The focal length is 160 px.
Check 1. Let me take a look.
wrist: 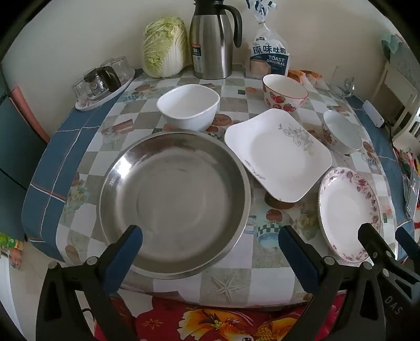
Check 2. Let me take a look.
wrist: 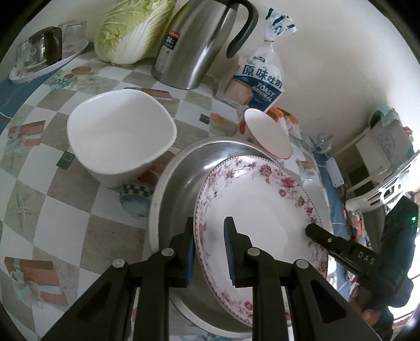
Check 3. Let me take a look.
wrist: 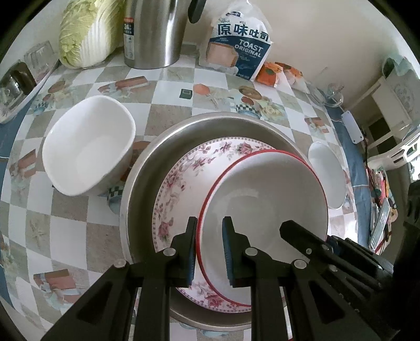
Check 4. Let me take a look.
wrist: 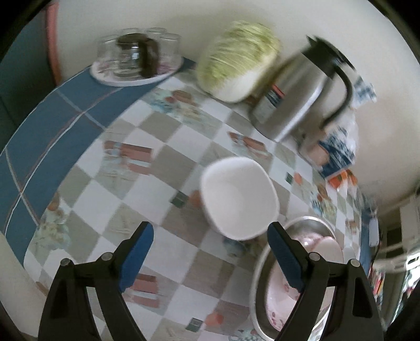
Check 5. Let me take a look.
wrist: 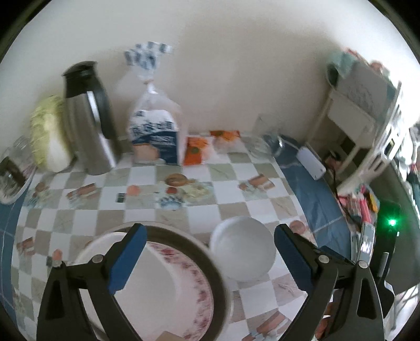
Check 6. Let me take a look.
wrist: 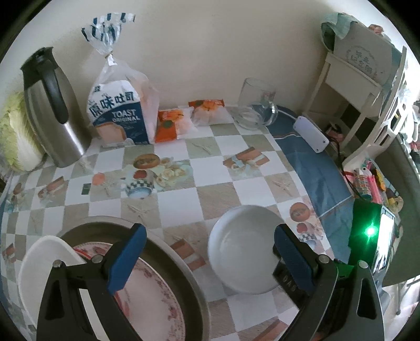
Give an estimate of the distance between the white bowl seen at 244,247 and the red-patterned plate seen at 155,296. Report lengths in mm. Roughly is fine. about 128 mm
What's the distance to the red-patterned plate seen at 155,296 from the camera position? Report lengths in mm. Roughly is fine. about 145 mm
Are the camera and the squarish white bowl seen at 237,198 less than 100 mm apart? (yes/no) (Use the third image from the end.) no
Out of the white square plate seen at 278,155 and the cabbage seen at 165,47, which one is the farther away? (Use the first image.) the cabbage
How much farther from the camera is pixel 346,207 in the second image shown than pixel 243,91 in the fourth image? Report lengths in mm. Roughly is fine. 172 mm
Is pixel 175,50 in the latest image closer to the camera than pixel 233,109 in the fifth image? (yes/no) yes
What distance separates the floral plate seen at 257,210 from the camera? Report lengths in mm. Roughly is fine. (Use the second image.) about 172 mm
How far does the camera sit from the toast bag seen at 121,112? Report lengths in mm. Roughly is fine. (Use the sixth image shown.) about 234 mm
